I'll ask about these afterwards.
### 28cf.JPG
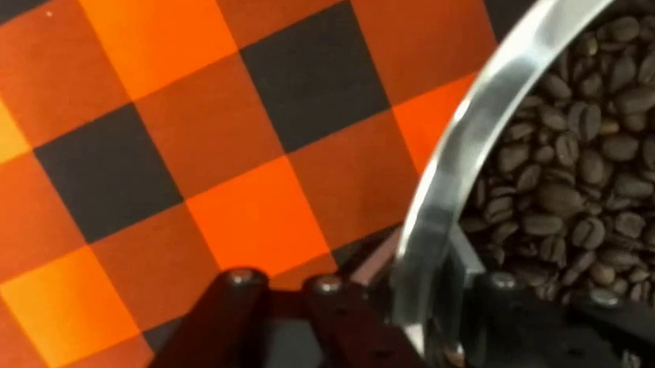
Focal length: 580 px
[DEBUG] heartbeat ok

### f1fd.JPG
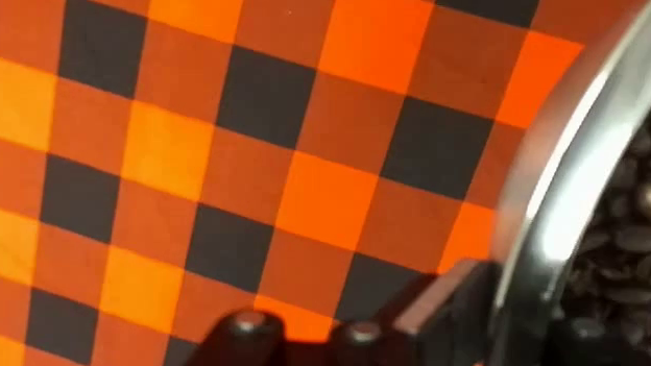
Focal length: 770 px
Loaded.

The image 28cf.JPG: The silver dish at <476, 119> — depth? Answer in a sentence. The depth is 134 mm.
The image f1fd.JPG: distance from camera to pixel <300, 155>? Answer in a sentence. I'd say 368 mm.
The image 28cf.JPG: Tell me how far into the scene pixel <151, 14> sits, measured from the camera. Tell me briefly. Estimated at 198 mm.
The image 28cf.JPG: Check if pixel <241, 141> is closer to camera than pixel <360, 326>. no
